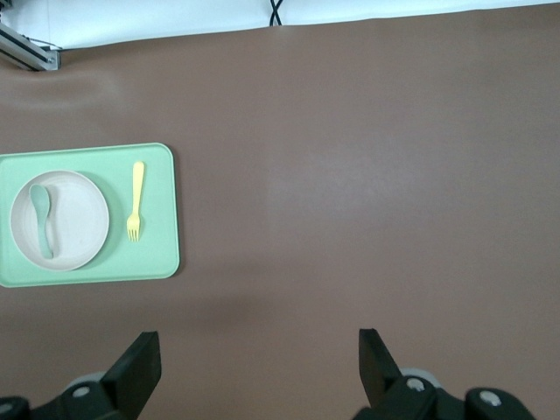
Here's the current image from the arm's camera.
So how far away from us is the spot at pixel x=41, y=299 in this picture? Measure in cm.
67.4 cm
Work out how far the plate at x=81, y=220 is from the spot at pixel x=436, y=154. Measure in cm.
70.3 cm
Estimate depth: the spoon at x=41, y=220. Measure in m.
0.651 m
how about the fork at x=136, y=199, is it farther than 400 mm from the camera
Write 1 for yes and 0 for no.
1
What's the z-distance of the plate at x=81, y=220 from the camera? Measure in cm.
66.4 cm
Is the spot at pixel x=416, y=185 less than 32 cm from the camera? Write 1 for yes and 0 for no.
0
